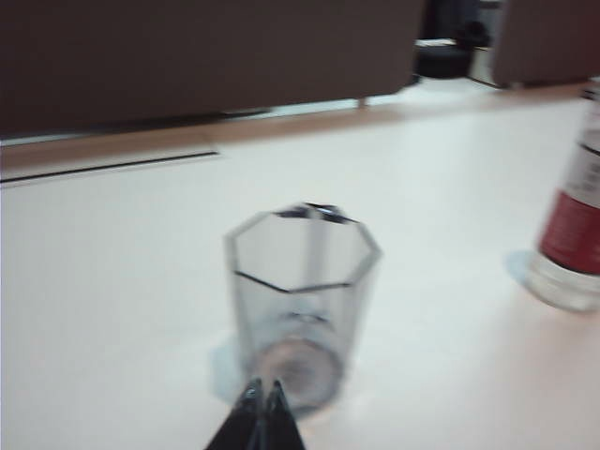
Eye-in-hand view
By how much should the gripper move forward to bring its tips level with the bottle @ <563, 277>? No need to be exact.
0.21 m
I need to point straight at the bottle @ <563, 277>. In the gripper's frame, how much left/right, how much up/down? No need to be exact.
right by 0.20 m, down by 0.12 m
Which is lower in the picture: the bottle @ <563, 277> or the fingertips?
the fingertips
